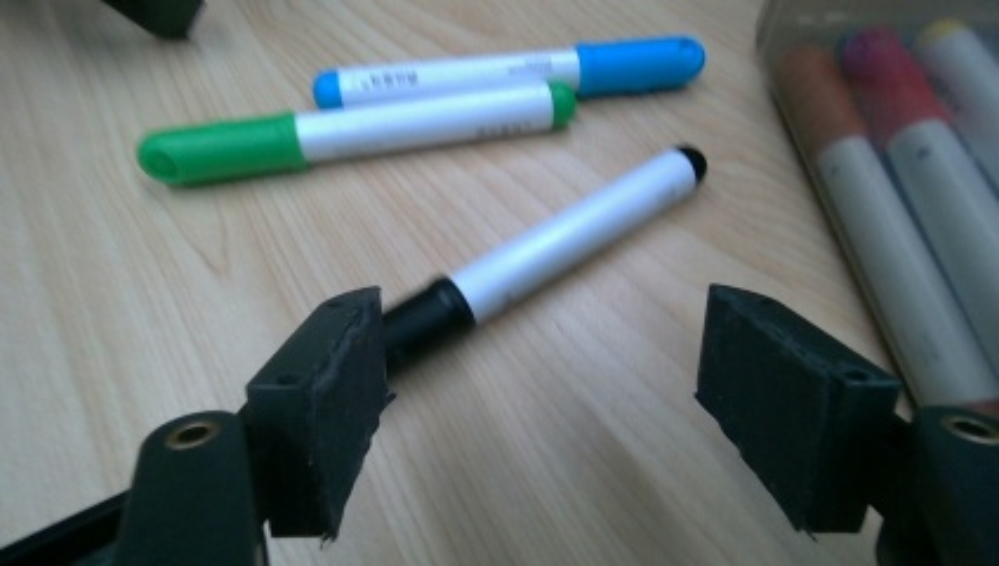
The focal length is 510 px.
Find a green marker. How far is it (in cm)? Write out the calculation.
Position in the image: (222, 149)
Edges: (140, 162), (573, 104)
Size in the image = sqrt((573 - 140)^2 + (162 - 104)^2) = 437 px
Physical size: about 13.2 cm
Depth = focal length * physical size / size in the image = 510 * 13.2 / 437 = 15.4 cm
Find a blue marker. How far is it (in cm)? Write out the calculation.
Position in the image: (639, 64)
Edges: (314, 91), (704, 61)
Size in the image = sqrt((704 - 314)^2 + (91 - 61)^2) = 391 px
Physical size: about 13.3 cm
Depth = focal length * physical size / size in the image = 510 * 13.3 / 391 = 17.3 cm
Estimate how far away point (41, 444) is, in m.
0.121
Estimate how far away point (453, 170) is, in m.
0.167
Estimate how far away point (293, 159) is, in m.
0.156
